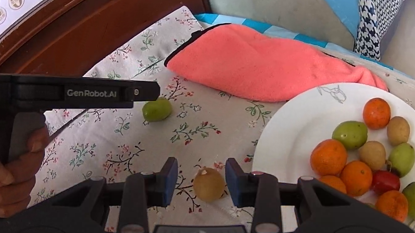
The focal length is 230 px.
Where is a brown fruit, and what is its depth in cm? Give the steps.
Pixel: (209, 185)
Opposite edges: (196, 197), (220, 173)
Apparent size = sqrt((220 - 196)^2 + (197 - 173)^2) = 34 px
True size: about 2.9 cm
Distance from the camera = focal length * true size / apparent size = 230 * 2.9 / 34 = 19.6 cm
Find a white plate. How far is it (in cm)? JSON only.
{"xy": [295, 124], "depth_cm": 21.4}
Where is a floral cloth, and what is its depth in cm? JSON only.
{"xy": [129, 136], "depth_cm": 27.9}
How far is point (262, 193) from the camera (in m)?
0.08
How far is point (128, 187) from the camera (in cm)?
8.0
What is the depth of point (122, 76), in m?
0.38
